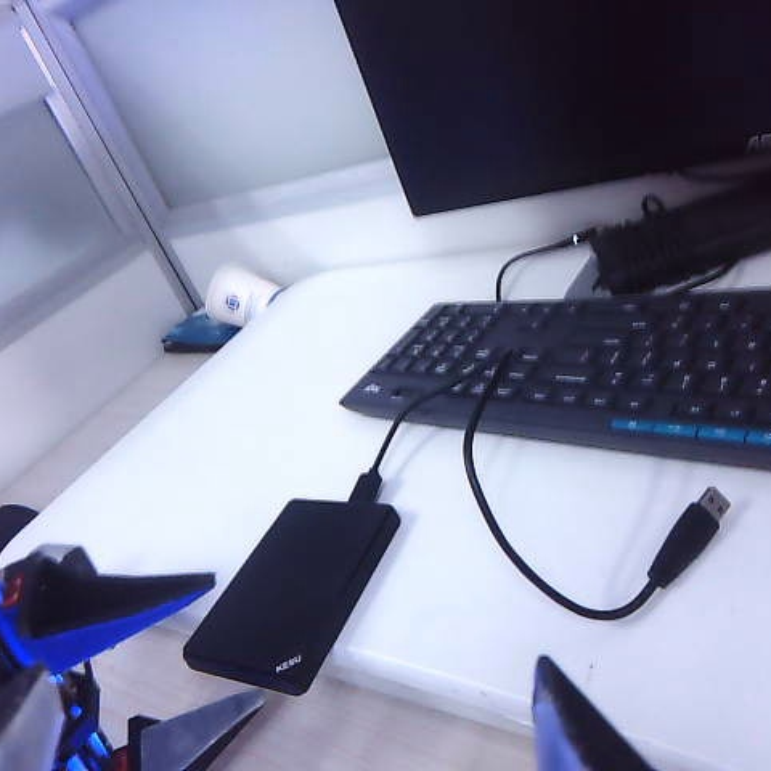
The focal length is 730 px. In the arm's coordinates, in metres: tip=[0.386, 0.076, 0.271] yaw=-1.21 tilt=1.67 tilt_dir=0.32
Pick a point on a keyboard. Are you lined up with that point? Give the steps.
Keyboard: pixel (755, 376)
Where the gripper would land if lowered vertically: below the image
Error right in the image ≈ 0.160 m
Error up in the image ≈ 0.277 m
Image right, in the arm's axes = (cos(yaw), sin(yaw)) = (cos(-1.21), sin(-1.21)) = (0.353, -0.936)
Image up, in the arm's axes = (-sin(yaw), cos(yaw)) = (0.936, 0.353)
Move = error right · image right + error up · image up = 0.160 · (0.353, -0.936) + 0.277 · (0.936, 0.353) = (0.316, -0.052) m
Goal = tip + move = (0.386, 0.076) + (0.316, -0.052) = (0.702, 0.024) m
Distance to move = √(0.316² + (-0.052)²) = 0.320 m
Lined up (within 0.02 m)? 0.320 ≥ 0.02, so no
